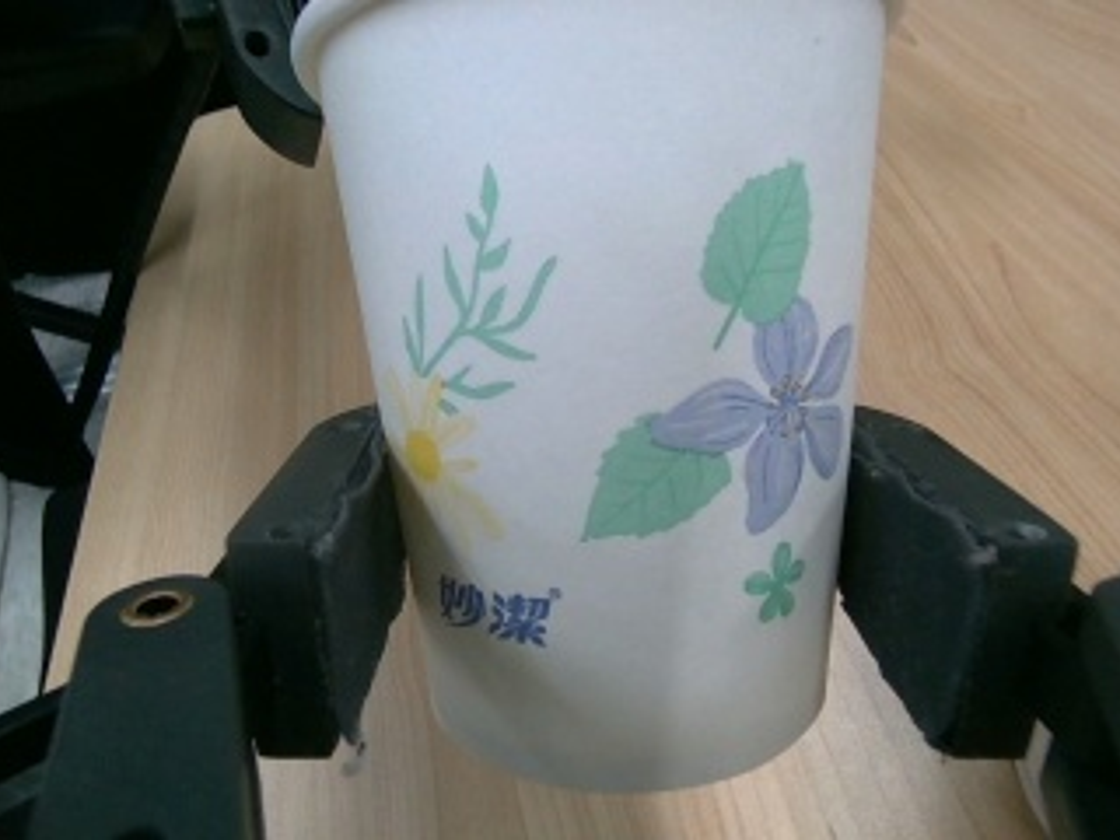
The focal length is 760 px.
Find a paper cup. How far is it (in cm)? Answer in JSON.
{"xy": [607, 152], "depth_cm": 6.4}
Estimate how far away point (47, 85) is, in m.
0.315
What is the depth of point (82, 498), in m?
0.326
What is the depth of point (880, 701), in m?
0.190
